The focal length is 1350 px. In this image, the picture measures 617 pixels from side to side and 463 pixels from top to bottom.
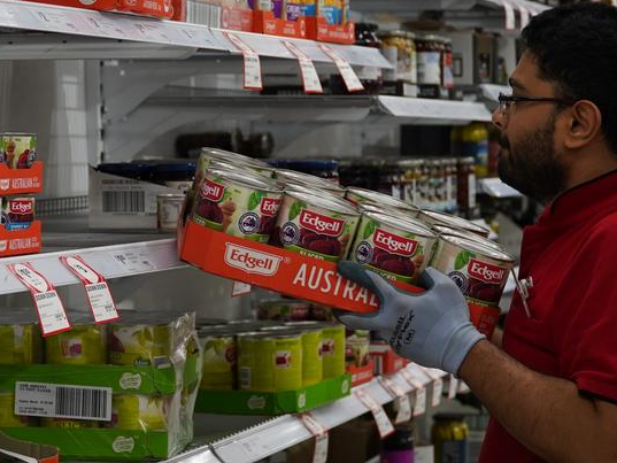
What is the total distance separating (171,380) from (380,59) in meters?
1.26

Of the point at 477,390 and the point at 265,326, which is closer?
the point at 477,390

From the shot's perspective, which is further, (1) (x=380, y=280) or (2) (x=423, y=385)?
(2) (x=423, y=385)

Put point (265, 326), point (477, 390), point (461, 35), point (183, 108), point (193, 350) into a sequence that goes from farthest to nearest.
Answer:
point (461, 35), point (183, 108), point (265, 326), point (193, 350), point (477, 390)

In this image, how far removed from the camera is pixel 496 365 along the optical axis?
212 centimetres

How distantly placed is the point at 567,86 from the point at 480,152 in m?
2.67

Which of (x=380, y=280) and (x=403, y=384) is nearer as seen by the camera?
(x=380, y=280)

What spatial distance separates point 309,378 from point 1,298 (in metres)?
0.79

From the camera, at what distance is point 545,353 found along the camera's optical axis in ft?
7.18

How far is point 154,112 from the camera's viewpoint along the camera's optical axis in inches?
152

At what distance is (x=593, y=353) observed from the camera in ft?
6.52

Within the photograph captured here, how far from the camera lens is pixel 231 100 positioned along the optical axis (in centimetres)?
388

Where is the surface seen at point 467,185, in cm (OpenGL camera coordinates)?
(53, 15, -450)

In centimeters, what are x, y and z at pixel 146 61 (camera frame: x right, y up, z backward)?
(-42, 44, -349)

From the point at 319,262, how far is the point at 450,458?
2.62 m

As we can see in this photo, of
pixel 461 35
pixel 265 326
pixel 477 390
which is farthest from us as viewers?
pixel 461 35

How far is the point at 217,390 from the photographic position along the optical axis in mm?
3062

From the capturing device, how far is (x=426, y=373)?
389 centimetres

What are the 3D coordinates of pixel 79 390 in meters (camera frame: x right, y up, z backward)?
(-0.43, -0.29, -2.52)

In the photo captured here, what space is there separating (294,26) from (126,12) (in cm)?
80

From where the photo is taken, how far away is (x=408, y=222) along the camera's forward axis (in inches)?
94.9

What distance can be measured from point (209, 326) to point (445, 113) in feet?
3.90

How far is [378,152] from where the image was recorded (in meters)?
5.49
